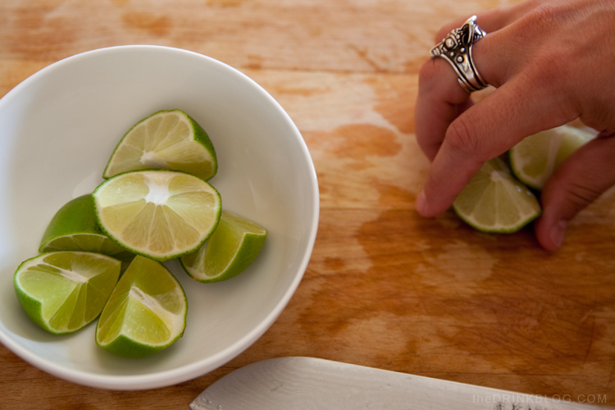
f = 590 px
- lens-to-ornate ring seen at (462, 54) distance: 229 millimetres
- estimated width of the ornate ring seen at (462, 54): 22 millimetres
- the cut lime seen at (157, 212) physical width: 45 millimetres
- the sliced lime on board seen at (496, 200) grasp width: 34 millimetres
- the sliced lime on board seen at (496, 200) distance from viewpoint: 249 millimetres
